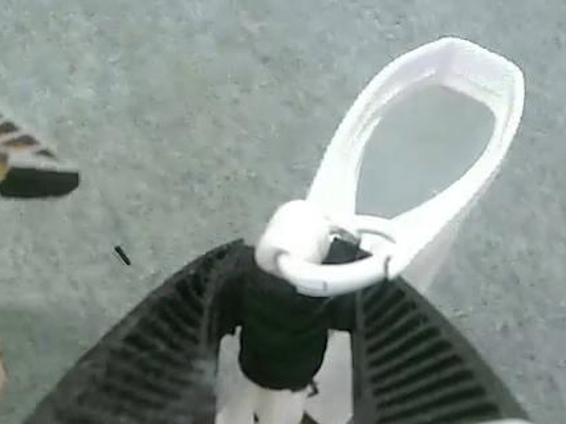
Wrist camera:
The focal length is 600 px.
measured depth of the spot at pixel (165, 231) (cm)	35.2
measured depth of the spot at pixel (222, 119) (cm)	37.7
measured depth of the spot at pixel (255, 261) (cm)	12.2
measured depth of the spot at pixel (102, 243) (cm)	34.5
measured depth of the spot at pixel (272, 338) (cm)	12.4
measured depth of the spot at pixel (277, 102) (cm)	38.7
